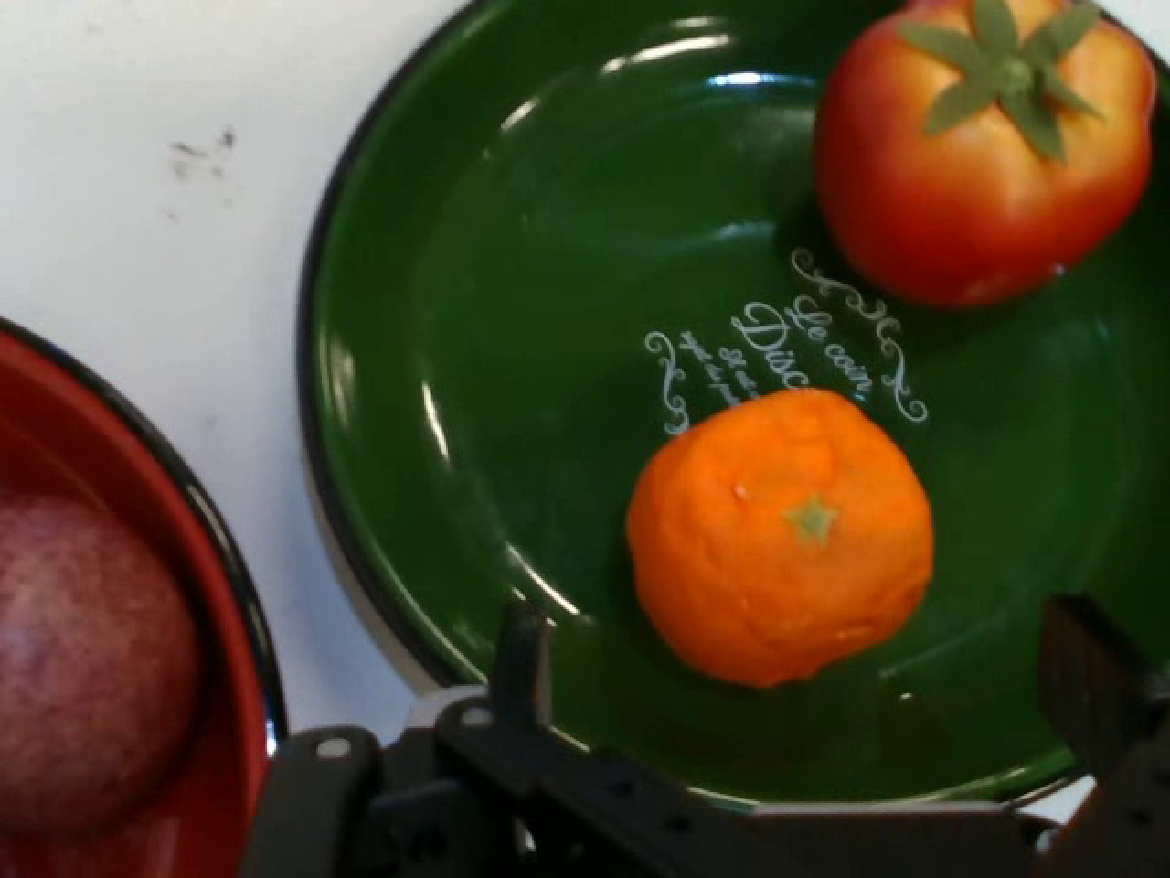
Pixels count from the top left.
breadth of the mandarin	6.2 centimeters.
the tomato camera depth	23.0 centimeters.
